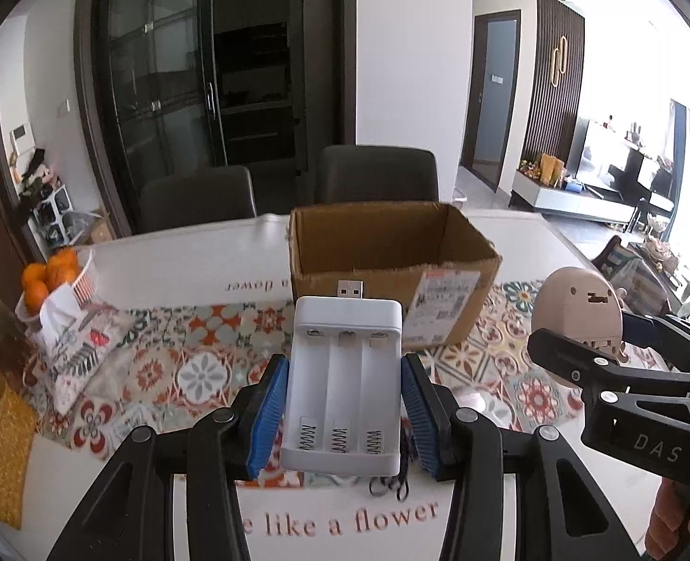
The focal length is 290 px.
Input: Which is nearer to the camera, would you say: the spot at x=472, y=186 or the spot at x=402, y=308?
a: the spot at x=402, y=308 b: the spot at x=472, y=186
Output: a
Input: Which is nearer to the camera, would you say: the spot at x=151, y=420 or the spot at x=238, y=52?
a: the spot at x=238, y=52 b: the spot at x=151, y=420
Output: b
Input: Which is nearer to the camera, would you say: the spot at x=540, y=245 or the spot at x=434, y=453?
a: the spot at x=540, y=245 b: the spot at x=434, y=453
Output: b
